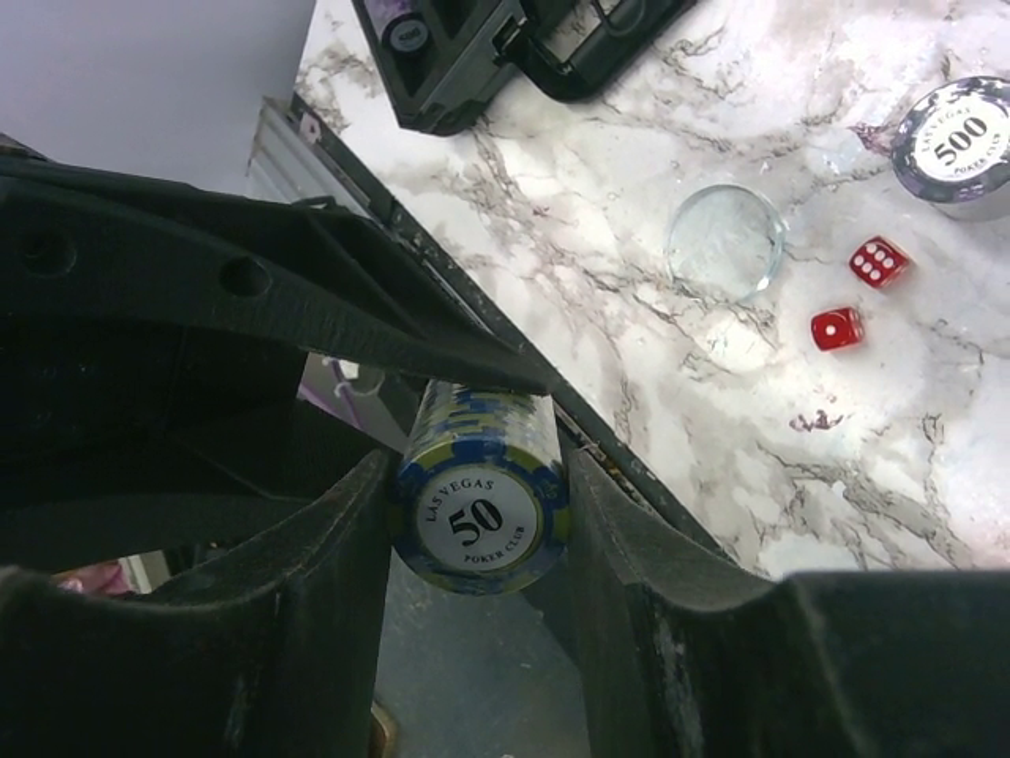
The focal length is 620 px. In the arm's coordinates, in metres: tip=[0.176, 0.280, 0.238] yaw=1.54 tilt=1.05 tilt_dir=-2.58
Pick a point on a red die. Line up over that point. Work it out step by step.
Red die: at (878, 261)
Where the gripper would land: (814, 395)
Error right in the image ≈ 0.031 m
Error up in the image ≈ 0.062 m
Image right, in the arm's axes = (cos(yaw), sin(yaw)) = (cos(1.54), sin(1.54)) = (0.031, 1.000)
Image up, in the arm's axes = (-sin(yaw), cos(yaw)) = (-1.000, 0.031)
Move = error right × image right + error up × image up = 0.031 × (0.031, 1.000) + 0.062 × (-1.000, 0.031) = (-0.061, 0.033) m
New position = tip + move = (0.176, 0.280) + (-0.061, 0.033) = (0.115, 0.313) m
Length of the move = √((-0.061)² + 0.033²) = 0.069 m
Already lined up (within 0.02 m)? 0.069 ≥ 0.02, so no
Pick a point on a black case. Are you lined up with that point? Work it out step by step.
Black case: at (439, 86)
Where the gripper would land: (814, 395)
Error right in the image ≈ -0.212 m
Error up in the image ≈ 0.195 m
Image right, in the arm's axes = (cos(yaw), sin(yaw)) = (cos(1.54), sin(1.54)) = (0.031, 1.000)
Image up, in the arm's axes = (-sin(yaw), cos(yaw)) = (-1.000, 0.031)
Move = error right × image right + error up × image up = -0.212 × (0.031, 1.000) + 0.195 × (-1.000, 0.031) = (-0.202, -0.206) m
New position = tip + move = (0.176, 0.280) + (-0.202, -0.206) = (-0.026, 0.074) m
Length of the move = √((-0.202)² + (-0.206)²) = 0.289 m
Lined up (within 0.02 m)? 0.289 ≥ 0.02, so no
